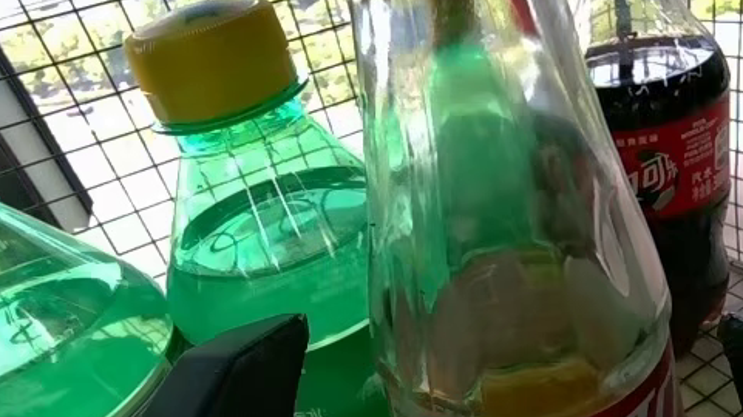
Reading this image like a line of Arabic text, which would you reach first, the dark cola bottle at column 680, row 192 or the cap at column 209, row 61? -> the dark cola bottle
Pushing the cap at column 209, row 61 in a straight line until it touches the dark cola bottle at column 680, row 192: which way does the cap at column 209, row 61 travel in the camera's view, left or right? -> right
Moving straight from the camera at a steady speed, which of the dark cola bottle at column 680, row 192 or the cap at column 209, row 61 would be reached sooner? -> the cap
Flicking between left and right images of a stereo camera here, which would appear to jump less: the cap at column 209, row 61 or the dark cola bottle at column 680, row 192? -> the dark cola bottle
